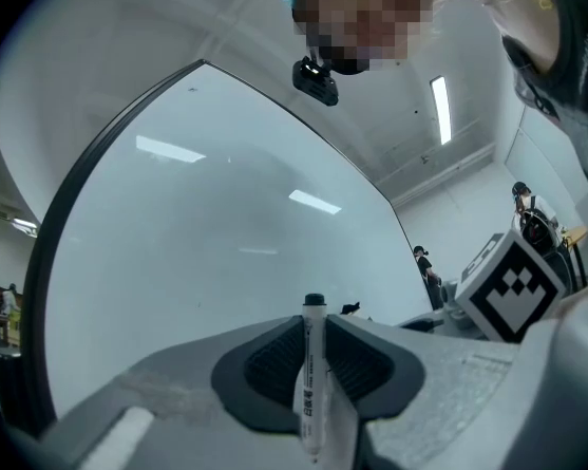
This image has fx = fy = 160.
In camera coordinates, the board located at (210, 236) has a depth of 5.1 in.
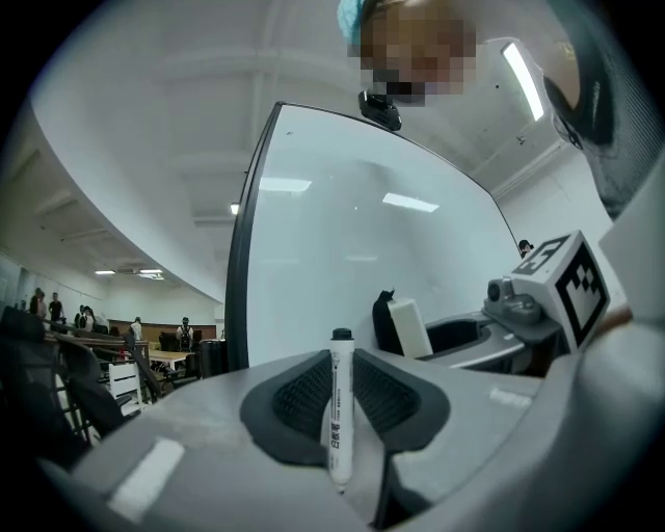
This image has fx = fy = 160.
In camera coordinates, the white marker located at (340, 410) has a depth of 3.6 in.
